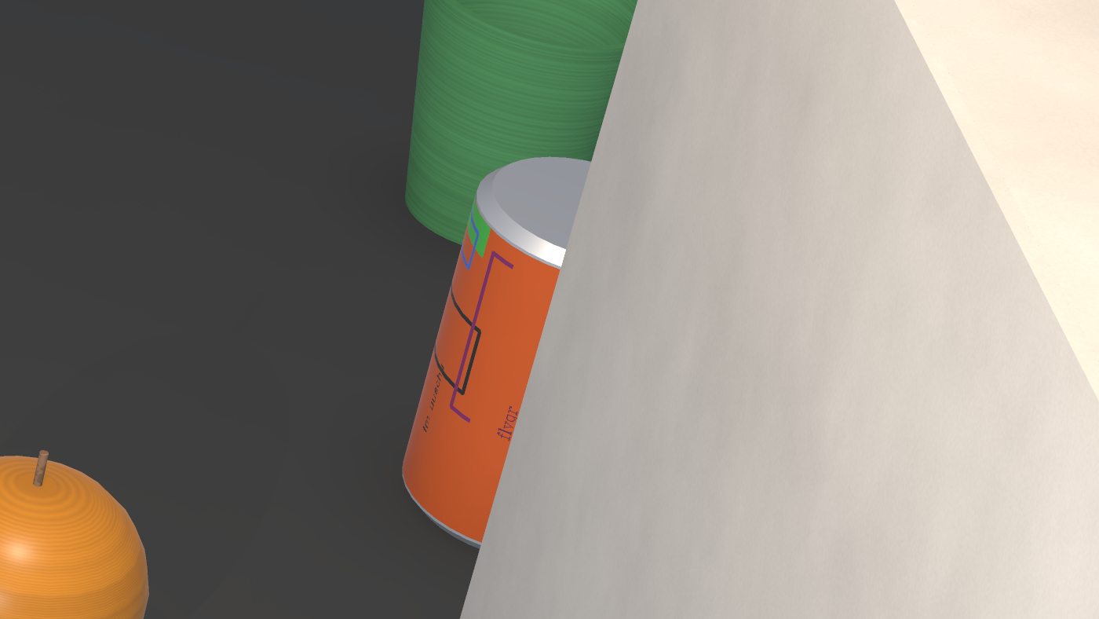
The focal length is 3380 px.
Depth estimate for the cup at (505,93), please. Answer in centimetres.
approximately 120.6 cm
What's the straight distance from the cup at (505,93) over to the spot at pixel (155,503)? Answer in centimetres.
approximately 23.6 cm
Could you work out the distance between the spot at pixel (158,474) and the spot at pixel (124,171)? Answer in centimetres.
approximately 20.1 cm
At what distance from the camera does the spot at pixel (421,480) appear? Answer in centimetres.
approximately 107.1 cm
Taking depth into account, what's the distance between the spot at pixel (53,15) and the spot at pixel (421,480)? Answer in centimetres.
approximately 34.5 cm
Camera distance of the spot at pixel (534,540)? Answer in centimetres.
approximately 91.8 cm
What distance separates the spot at pixel (533,276) from the spot at pixel (534,540)? Answer in centimetres.
approximately 12.6 cm
